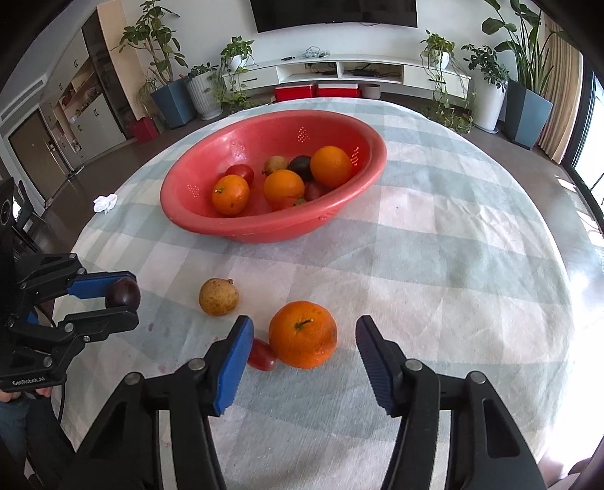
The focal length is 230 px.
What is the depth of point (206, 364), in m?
0.07
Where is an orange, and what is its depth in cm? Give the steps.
Location: (302, 330)
Edge pixels: (268, 334), (336, 334)
Size in pixels = 336 - 268 = 68 px
Actual size ~ 3.7 cm
Distance from the camera = focal length * actual size / size in pixels = 230 * 3.7 / 68 = 12.5 cm
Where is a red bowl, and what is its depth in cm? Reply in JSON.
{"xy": [286, 133], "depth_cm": 23.9}
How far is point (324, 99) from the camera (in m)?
0.39
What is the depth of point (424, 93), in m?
1.44
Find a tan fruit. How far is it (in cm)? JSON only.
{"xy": [219, 296], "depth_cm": 14.4}
